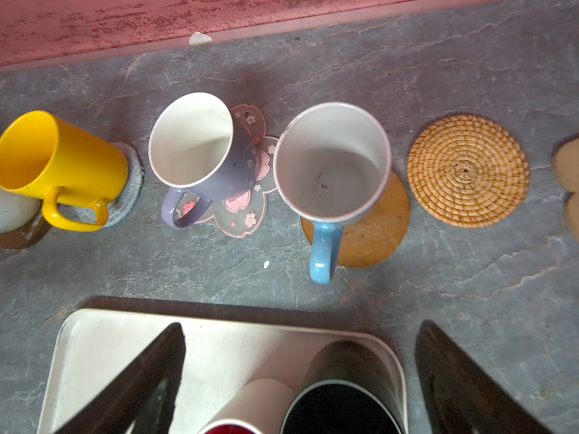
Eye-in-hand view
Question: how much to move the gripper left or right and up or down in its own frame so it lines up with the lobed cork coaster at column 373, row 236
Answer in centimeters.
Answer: Right by 8 cm, down by 8 cm

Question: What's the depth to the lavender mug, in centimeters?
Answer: Around 24 cm

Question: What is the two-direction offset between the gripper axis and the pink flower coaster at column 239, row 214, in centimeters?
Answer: Left by 7 cm, down by 8 cm

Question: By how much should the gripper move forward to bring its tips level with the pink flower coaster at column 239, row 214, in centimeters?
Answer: Around 21 cm

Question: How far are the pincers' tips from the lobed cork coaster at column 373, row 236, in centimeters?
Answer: Around 19 cm

